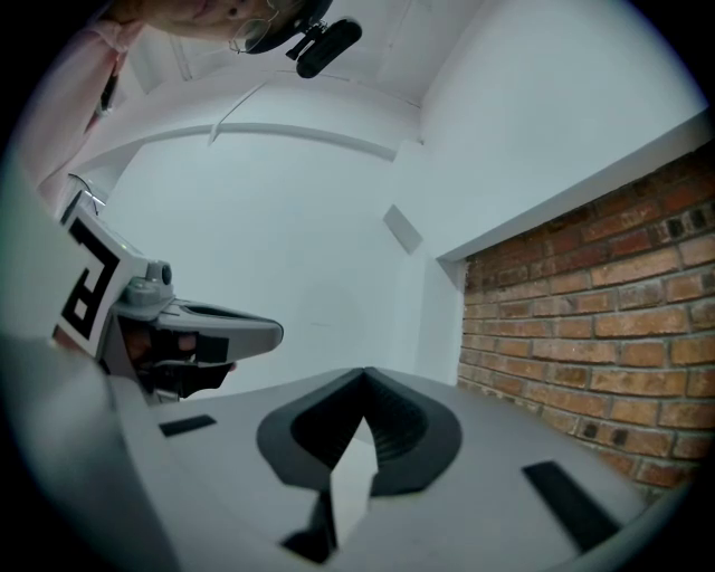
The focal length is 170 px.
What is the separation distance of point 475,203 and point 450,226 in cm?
13.8

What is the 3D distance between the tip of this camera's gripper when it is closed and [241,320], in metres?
0.10

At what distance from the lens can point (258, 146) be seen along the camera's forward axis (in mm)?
774

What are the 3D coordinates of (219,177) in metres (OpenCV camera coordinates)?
(-0.804, -0.598, 0.689)

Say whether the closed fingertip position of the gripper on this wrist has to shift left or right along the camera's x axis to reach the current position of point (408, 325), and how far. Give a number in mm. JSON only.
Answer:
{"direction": "right", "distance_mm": 208}

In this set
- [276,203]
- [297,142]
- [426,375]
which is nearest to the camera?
[426,375]

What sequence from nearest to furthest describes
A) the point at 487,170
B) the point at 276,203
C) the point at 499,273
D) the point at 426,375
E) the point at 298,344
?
the point at 487,170
the point at 499,273
the point at 426,375
the point at 298,344
the point at 276,203

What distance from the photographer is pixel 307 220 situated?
2.514ft

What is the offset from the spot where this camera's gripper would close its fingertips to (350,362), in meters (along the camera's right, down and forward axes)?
(-0.044, 0.297, 0.589)

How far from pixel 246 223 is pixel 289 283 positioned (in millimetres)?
373

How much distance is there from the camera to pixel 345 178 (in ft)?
2.83

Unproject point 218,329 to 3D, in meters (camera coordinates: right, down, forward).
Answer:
(-0.102, 0.033, 0.096)

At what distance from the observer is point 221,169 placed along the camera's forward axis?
699mm

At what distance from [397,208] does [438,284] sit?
1.255 ft

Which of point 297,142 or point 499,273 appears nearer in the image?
point 499,273

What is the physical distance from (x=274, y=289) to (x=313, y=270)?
7.46 inches

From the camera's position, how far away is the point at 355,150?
36.30 inches

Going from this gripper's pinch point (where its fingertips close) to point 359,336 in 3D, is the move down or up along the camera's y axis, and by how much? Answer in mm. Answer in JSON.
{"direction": "down", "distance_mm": 187}

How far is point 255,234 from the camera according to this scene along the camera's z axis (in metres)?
0.69

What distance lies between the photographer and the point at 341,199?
829mm

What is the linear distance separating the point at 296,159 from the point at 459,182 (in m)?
0.87

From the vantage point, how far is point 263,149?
77.8 centimetres

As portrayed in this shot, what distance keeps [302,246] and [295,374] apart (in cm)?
56.6

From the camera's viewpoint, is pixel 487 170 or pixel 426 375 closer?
pixel 487 170

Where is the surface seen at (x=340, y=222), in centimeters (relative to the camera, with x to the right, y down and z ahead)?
(-10.7, -29.6, 80.3)

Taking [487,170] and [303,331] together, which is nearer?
[487,170]

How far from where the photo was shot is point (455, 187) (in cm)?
60.4
